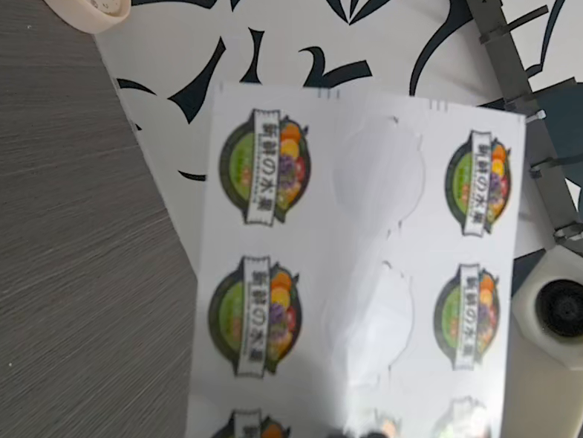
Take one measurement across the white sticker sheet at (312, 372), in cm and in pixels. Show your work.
True size ≈ 6.8 cm
Opposite edges: (192, 362), (503, 389)
Size in the image = sqrt((503 - 192)^2 + (389 - 362)^2) = 312 px
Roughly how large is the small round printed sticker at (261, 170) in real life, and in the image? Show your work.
True size ≈ 1.9 cm
Opposite edges: (236, 205), (296, 123)
Size in the image = sqrt((296 - 236)^2 + (205 - 123)^2) = 102 px
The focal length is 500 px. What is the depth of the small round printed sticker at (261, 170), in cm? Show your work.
Distance = focal length * true size / size in the image = 500 * 1.9 / 102 = 9.3 cm
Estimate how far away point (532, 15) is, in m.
0.571
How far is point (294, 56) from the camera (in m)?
0.651
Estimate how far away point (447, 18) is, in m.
0.601
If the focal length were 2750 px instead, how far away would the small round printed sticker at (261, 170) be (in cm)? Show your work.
Distance = focal length * true size / size in the image = 2750 * 1.9 / 102 = 51.2 cm
